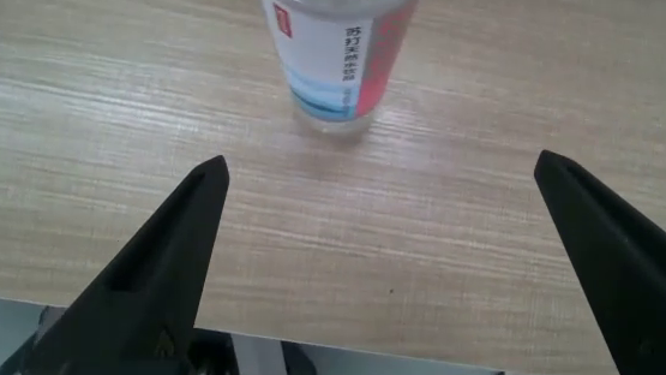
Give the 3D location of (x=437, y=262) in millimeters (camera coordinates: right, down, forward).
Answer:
(71, 51, 266)

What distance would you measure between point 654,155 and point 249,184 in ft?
0.945

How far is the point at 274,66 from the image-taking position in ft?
0.915

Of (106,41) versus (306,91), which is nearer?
(306,91)

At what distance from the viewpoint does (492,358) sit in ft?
0.824

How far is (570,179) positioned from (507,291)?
178 mm

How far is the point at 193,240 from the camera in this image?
9.8 centimetres

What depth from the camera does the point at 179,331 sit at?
8.6cm

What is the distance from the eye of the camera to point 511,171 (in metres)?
0.271

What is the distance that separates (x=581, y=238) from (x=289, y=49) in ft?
0.441

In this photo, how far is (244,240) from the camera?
265 millimetres

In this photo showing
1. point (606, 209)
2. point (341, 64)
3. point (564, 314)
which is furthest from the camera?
point (564, 314)

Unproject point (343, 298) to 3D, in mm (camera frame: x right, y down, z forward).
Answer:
(7, 74, 261)

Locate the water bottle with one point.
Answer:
(337, 45)

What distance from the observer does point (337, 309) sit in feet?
0.848

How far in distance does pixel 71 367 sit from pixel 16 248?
256 millimetres

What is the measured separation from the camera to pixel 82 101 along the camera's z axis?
276 mm

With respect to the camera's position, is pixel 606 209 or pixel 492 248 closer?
pixel 606 209
